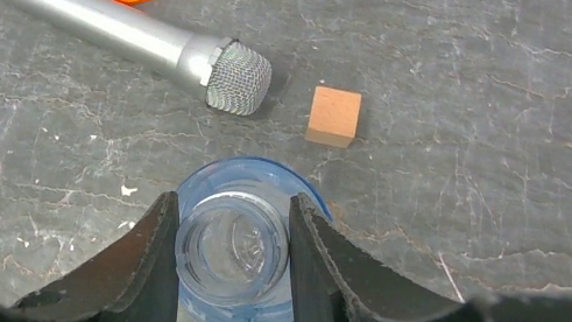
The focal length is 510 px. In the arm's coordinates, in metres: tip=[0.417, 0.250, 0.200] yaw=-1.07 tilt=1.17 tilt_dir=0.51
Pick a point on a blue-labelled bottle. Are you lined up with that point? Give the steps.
Blue-labelled bottle: pixel (234, 254)
Where the gripper would land if lowered vertically: (238, 208)
Offset right in the image ≈ -0.001 m
Offset up in the image ≈ -0.015 m
Image right, in the arm's axes = (cos(yaw), sin(yaw)) = (cos(-1.07), sin(-1.07)) = (0.480, -0.877)
Image up, in the arm's axes = (-sin(yaw), cos(yaw)) = (0.877, 0.480)
Move = offset right × image right + offset up × image up = -0.001 × (0.480, -0.877) + (-0.015) × (0.877, 0.480) = (-0.014, -0.006) m
New position = tip + move = (0.417, 0.250) + (-0.014, -0.006) = (0.403, 0.244) m
Length of the move = √((-0.014)² + (-0.006)²) = 0.015 m
Lined up (within 0.02 m)? 0.015 < 0.02, so yes
